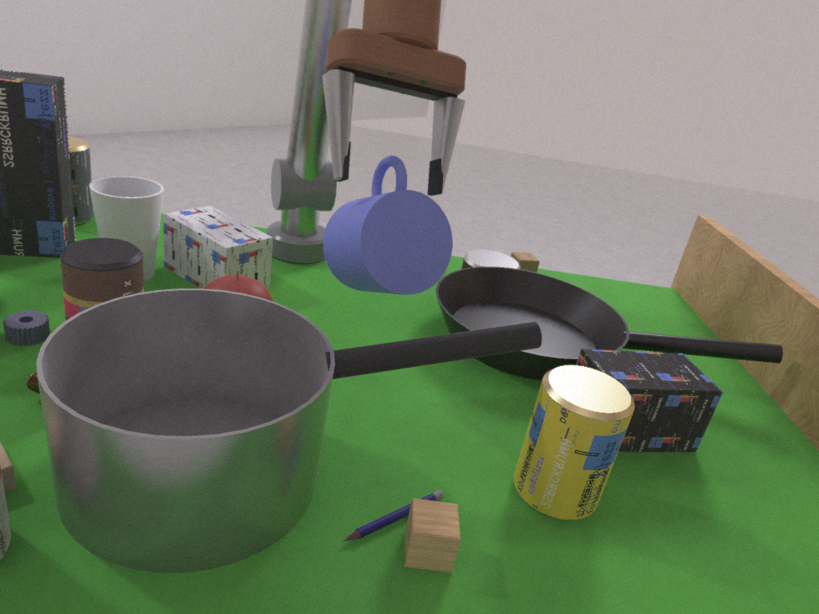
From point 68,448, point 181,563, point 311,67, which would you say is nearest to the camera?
point 68,448

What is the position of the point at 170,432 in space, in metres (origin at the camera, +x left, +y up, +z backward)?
(0.203, -0.106, -0.548)

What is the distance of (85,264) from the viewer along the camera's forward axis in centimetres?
54.2

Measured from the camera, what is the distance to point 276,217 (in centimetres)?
301.9

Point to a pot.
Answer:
(200, 390)

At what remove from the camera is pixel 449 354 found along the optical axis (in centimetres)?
50.5

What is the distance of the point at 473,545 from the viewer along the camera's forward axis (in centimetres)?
49.5

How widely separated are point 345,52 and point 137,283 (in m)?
0.273

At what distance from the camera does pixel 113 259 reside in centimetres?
55.6

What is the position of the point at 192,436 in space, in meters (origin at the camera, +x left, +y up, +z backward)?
(0.128, -0.077, -0.382)

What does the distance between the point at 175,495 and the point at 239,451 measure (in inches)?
1.89

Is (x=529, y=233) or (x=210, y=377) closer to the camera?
(x=210, y=377)

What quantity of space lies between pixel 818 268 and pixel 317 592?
408.6 centimetres

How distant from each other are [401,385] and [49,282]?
0.431m

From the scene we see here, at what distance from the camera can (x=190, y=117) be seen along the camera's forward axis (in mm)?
4189

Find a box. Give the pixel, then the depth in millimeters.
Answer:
(214, 247), 753 millimeters

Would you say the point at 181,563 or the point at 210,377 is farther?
the point at 210,377

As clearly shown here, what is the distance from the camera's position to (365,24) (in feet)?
1.897

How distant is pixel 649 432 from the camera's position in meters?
0.627
